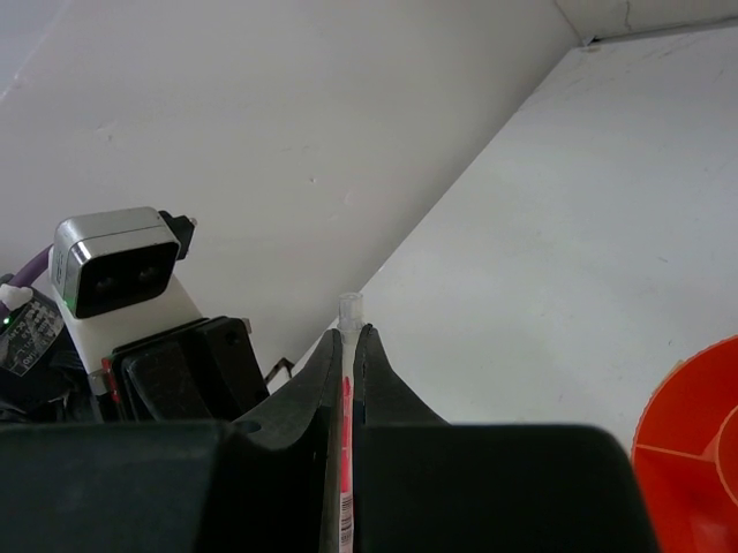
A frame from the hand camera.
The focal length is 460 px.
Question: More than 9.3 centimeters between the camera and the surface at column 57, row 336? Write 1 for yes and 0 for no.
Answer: 1

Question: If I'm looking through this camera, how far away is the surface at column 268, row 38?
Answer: It's 62.4 centimeters away.

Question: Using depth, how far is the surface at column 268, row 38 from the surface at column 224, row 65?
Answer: Roughly 7.1 centimeters in a straight line.

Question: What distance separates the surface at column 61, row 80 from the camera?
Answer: The depth is 58.7 centimeters.

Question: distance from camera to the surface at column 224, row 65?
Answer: 62.4 centimeters, roughly.

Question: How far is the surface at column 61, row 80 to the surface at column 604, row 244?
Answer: 68.6 centimeters or so.

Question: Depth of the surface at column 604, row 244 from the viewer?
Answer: 44.0 centimeters.

